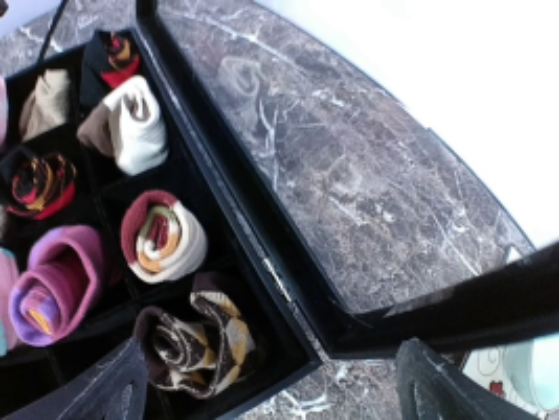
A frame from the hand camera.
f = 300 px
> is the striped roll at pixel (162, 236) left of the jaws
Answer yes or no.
yes
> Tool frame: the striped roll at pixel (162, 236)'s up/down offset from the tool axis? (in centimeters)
0.8 cm up
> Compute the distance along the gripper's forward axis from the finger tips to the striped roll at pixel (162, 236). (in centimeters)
7.1 cm
